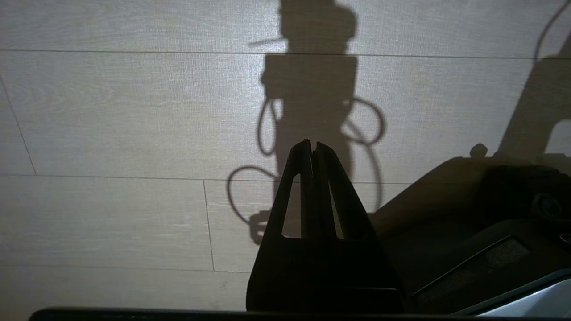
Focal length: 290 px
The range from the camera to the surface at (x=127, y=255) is 54.7 centimetres.
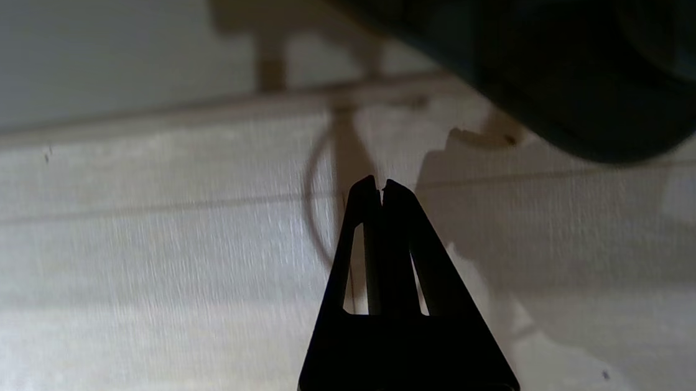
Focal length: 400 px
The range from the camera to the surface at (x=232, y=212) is 27.1 centimetres.
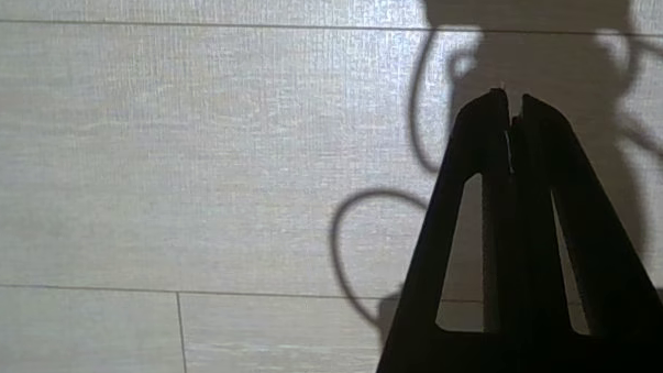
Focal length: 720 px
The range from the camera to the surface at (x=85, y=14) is 49.6 centimetres.
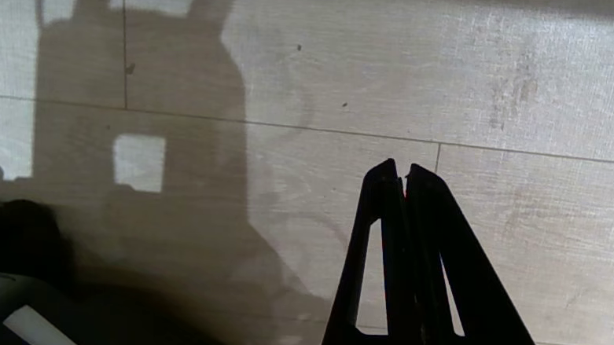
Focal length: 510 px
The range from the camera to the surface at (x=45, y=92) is 48.8 centimetres.
